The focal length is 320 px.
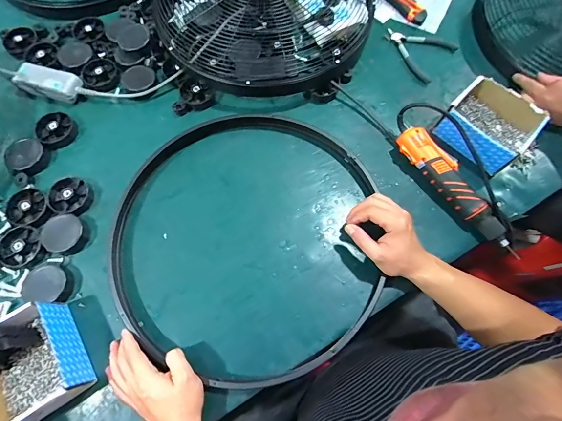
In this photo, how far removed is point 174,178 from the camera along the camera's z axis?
56.5cm

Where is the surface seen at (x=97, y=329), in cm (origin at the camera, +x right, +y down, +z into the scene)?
(-28.4, 18.4, 48.8)

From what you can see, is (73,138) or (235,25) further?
(235,25)

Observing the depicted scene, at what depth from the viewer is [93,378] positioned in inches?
17.78

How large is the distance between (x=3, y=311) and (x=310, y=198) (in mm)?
516

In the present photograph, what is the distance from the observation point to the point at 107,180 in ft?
1.878

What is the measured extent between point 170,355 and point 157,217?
0.227 m

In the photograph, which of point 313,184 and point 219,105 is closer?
point 313,184

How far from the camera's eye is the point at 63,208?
0.542 metres

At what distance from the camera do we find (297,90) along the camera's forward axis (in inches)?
23.91

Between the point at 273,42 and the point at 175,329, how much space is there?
57.1cm

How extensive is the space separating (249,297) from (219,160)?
0.254 metres

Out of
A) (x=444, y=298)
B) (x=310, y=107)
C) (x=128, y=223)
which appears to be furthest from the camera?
(x=310, y=107)

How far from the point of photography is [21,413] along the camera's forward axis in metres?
0.413

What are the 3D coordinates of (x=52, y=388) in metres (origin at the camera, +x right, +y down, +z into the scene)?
(-0.314, 0.244, 0.434)

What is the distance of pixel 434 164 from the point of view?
516mm

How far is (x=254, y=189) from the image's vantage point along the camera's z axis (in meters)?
0.572

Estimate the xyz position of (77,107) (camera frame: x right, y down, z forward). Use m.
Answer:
(-0.397, -0.202, 0.618)

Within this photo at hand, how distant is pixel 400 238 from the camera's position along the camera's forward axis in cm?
44.4

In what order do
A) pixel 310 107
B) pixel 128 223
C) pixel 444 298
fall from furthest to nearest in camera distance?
pixel 310 107
pixel 128 223
pixel 444 298

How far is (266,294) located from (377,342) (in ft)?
0.896

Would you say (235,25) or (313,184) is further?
(235,25)

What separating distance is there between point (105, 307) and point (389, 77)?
66.8cm
